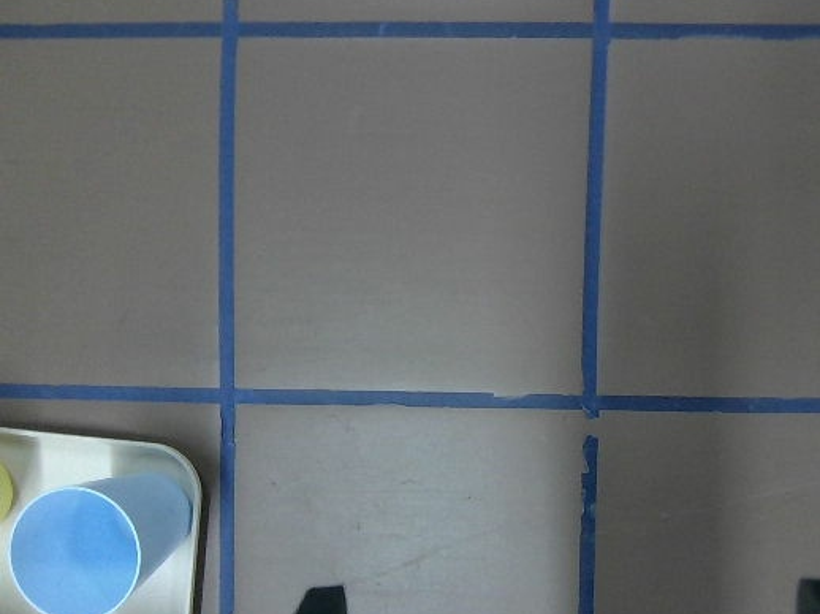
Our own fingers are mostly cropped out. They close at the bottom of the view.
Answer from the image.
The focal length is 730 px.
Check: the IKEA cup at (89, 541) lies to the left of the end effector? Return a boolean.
True
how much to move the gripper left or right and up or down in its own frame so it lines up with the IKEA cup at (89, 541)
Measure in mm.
You'd move 277 mm left and 103 mm down.
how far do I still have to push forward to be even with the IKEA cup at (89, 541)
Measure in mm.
The IKEA cup at (89, 541): 289 mm.
